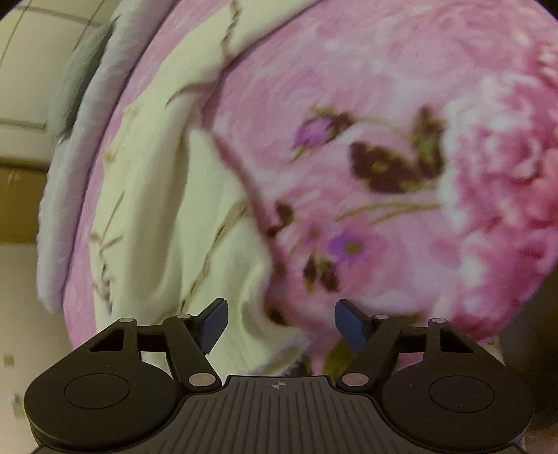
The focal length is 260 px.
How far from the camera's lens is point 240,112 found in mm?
246

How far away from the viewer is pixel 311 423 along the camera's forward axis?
1.73 inches

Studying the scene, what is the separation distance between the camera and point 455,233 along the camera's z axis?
5.11 inches

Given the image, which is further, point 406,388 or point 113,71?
point 113,71

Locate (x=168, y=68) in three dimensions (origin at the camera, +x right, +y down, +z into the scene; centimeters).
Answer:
(-20.2, -31.1, 35.7)

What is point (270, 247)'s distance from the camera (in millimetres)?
212

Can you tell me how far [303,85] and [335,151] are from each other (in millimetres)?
78

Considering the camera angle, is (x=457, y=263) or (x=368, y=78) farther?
(x=368, y=78)

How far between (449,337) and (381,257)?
0.093 m

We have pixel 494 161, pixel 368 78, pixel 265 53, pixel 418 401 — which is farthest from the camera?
pixel 265 53

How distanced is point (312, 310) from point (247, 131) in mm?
177

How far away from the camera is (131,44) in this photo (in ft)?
1.355

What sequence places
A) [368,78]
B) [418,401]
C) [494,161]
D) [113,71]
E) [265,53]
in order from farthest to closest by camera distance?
[113,71], [265,53], [368,78], [494,161], [418,401]

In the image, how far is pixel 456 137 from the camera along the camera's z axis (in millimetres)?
129

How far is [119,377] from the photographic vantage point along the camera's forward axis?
51 mm

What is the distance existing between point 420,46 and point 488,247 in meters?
0.158

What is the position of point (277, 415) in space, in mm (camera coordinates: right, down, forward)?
(-1, 37, 46)

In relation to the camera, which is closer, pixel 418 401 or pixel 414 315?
pixel 418 401

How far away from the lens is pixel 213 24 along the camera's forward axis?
29.1 cm

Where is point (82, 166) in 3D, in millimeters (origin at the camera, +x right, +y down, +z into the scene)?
(-604, -228, 590)

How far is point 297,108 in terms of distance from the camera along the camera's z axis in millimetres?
205

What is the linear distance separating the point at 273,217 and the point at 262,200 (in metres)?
0.020
